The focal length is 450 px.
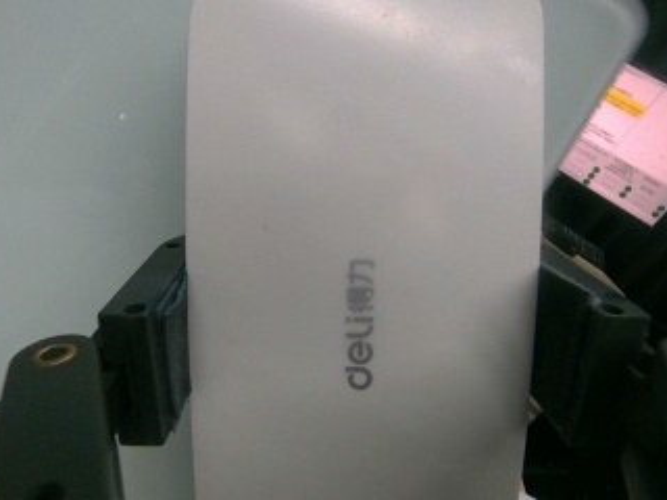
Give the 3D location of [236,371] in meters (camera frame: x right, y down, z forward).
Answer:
(-0.018, 0.023, 0.083)

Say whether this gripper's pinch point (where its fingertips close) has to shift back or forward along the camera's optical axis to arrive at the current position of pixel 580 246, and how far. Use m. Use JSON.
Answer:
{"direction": "forward", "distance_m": 1.250}

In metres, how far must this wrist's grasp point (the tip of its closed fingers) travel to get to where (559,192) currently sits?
1.593

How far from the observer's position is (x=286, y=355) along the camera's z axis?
0.273 ft

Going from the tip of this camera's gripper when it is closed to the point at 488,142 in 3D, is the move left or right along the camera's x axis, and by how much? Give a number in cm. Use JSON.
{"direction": "right", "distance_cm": 2.3}

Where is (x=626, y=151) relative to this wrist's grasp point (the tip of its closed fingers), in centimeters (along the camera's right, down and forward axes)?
(87.0, -30.3, 127.2)

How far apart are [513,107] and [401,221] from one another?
28 millimetres

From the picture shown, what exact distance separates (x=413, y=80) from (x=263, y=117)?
2.7cm

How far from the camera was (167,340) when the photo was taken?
0.236 ft

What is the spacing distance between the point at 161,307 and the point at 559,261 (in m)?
0.072

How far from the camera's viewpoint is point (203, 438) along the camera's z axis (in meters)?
0.085

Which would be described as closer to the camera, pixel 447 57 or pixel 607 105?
pixel 447 57

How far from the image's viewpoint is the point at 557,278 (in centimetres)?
8.1

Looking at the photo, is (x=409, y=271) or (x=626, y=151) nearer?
(x=409, y=271)

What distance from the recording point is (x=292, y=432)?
3.36 inches

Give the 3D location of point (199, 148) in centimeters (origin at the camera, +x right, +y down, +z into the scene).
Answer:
(-2.4, -1.8, 7.9)

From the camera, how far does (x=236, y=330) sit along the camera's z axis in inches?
3.25

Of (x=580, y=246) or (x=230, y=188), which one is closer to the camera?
(x=230, y=188)

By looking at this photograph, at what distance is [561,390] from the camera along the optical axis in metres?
0.079

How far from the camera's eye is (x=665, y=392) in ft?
0.209

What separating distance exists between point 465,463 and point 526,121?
2.53 inches

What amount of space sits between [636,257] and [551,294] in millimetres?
1667

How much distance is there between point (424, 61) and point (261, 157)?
33 millimetres

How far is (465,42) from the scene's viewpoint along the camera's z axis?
0.080 metres

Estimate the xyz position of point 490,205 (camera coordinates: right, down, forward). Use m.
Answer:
(0.028, -0.008, 0.082)
